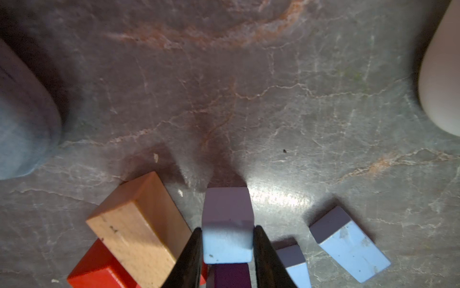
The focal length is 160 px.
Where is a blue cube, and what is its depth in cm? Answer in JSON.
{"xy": [225, 245], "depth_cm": 8.9}
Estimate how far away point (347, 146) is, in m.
0.109
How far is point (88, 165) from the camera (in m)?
0.105
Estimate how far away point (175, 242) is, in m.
0.101
